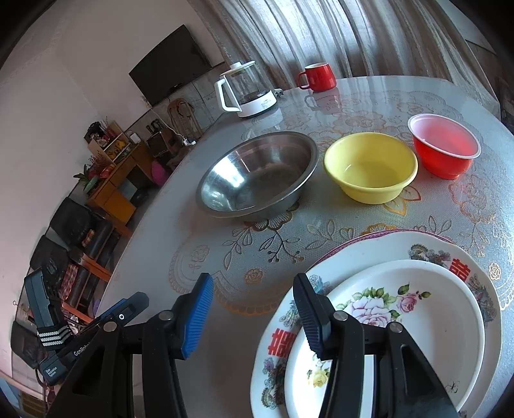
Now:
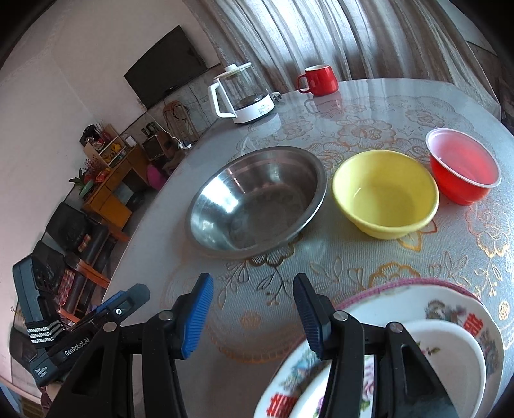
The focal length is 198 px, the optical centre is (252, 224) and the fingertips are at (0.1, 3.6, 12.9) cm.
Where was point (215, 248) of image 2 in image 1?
[224, 210]
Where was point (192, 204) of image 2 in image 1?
[203, 180]
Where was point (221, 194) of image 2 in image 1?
[229, 172]
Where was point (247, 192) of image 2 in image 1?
[252, 171]
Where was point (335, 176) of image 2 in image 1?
[327, 152]
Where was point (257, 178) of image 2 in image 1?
[261, 160]
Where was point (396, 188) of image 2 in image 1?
[381, 163]
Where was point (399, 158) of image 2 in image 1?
[383, 138]
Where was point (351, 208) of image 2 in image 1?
[341, 177]
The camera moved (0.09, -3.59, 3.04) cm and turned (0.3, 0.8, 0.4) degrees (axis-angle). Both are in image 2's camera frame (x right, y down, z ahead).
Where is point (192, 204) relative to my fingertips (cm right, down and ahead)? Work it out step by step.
Same point in image 1: (203, 180)
Lens distortion: small
With the camera's turn undone = (203, 180) rotated by (-0.3, -0.8, -0.4) degrees = (200, 181)
Disparity in y = 181 - 204 = -23 px
Pixels from centre = 181 - 224 = -43 px
Depth = (focal length * move down - pixels from centre * move ahead) / disparity = (198 * (-3.59) - (-43) * 3.04) / (-23) = (-710.82 - (-130.72)) / (-23) = -580.1 / (-23) = 25.2 cm
Right of the camera ≈ -7.9 cm
Down from the camera ≈ -2.6 cm
From the fingertips = (right, down, depth) - fingertips = (-7.9, -2.6, 25.2) - (0.1, 3.6, 12.9) = (-8.0, -6.2, 12.3) cm
If I closed now, would that point be between the fingertips? no
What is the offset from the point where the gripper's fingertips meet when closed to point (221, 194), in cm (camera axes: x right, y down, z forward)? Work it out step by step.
Same point in image 1: (229, 172)
Lens distortion: small
With the camera's turn undone = (229, 172) rotated by (-0.3, -0.8, -0.4) degrees = (226, 173)
Disparity in y = 173 - 194 = -21 px
Pixels from centre = 173 - 224 = -51 px
Depth = (focal length * move down - pixels from centre * move ahead) / disparity = (198 * (-3.59) - (-51) * 3.04) / (-21) = (-710.82 - (-155.04)) / (-21) = -555.78 / (-21) = 26.5 cm
Right of the camera = (x - centre x) * depth / focal length = (221 - 252) * 26.5 / 198 = -4.1 cm
Down from the camera = (y - centre y) * depth / focal length = (194 - 224) * 26.5 / 198 = -4.0 cm
From the fingertips = (right, down, depth) - fingertips = (-4.1, -4.0, 26.5) - (0.1, 3.6, 12.9) = (-4.2, -7.6, 13.6) cm
If I closed now, would that point be between the fingertips? no
